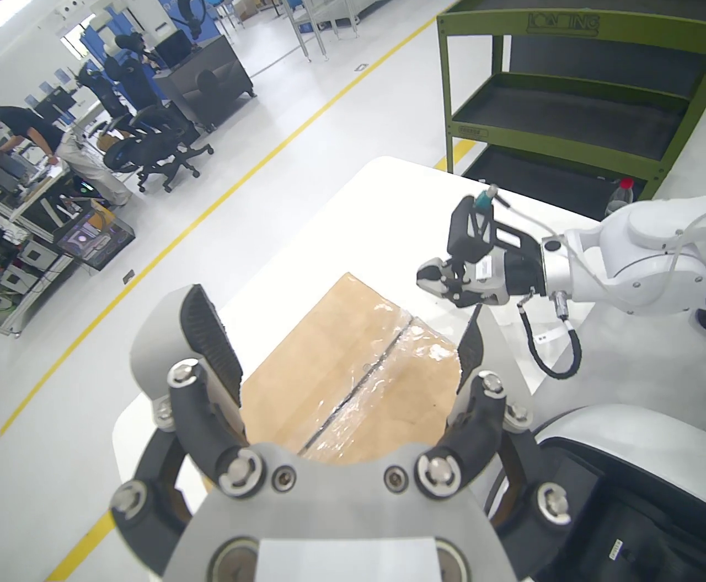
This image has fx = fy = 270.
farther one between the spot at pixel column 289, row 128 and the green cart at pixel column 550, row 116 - the spot at pixel column 289, row 128
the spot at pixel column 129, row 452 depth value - 0.54 m
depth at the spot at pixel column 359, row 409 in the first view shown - 0.27 m
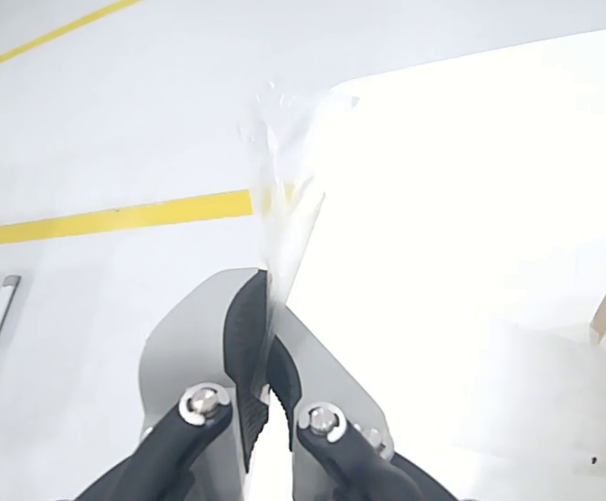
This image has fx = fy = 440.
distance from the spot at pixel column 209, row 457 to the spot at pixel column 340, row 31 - 1.71 m
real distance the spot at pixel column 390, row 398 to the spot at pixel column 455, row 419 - 0.06 m
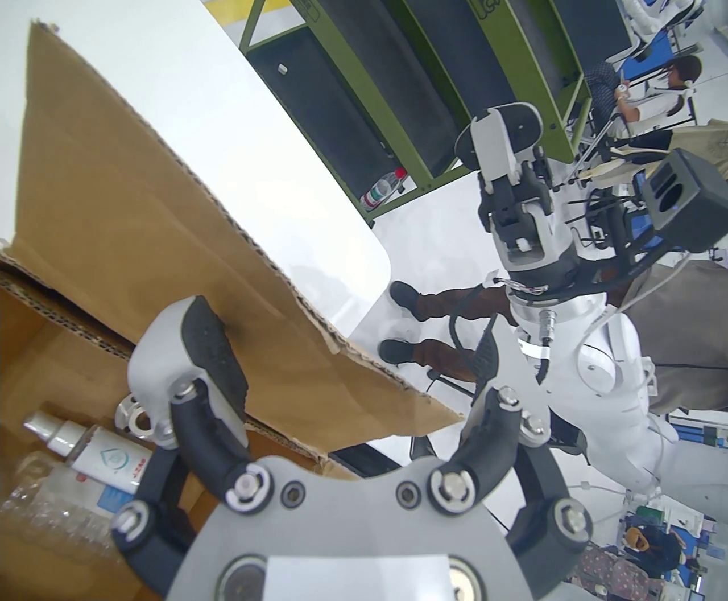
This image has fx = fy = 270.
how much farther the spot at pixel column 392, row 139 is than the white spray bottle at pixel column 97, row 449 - 0.52 m
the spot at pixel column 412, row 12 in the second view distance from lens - 1.51 m
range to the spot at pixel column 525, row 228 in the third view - 0.20 m
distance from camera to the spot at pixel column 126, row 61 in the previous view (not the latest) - 2.05 m
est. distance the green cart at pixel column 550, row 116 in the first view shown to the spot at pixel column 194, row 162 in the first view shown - 2.98 m
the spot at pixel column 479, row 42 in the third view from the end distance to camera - 2.03 m
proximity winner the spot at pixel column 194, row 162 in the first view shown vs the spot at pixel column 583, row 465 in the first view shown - the spot at pixel column 583, row 465 in the first view shown
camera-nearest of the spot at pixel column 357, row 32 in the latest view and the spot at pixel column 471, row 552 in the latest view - the spot at pixel column 471, row 552 in the latest view
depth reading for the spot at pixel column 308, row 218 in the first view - 1.63 m
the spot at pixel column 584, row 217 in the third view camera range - 2.59 m
